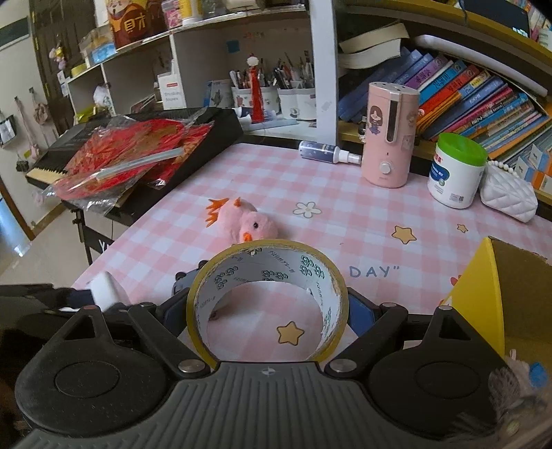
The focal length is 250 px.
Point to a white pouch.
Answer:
(507,194)

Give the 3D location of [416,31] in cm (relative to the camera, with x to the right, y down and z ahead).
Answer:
(29.5, -38.9, 32.7)

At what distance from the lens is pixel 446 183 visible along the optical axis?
0.324 m

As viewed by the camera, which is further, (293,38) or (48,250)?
(48,250)

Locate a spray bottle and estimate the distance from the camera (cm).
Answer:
(326, 152), 45.0 cm

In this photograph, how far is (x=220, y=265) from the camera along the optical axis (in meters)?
0.130

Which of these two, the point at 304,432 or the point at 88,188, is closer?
the point at 304,432

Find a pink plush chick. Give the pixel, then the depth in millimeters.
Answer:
[247,221], 295 millimeters

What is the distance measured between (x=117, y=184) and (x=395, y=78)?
553 mm

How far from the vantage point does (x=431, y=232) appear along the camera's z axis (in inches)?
12.14

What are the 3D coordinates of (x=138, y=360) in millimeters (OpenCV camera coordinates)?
(-33, 34, 55)

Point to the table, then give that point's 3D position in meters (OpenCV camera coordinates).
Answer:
(345, 180), at (0.134, -0.084, 0.418)

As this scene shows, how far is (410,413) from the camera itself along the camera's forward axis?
37 millimetres

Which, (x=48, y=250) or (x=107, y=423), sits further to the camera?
(x=48, y=250)

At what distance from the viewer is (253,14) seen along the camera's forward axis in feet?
1.352

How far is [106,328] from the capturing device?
0.066 m

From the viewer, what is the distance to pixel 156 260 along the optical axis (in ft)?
1.045

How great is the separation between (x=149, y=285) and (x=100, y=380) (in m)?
0.267

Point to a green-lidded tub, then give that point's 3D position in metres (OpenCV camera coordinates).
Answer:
[455,170], at (0.281, -0.087, 0.301)

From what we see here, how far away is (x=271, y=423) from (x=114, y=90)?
1077 mm

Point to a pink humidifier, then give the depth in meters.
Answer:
(390, 135), 0.331 meters

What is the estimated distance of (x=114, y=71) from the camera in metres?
0.714
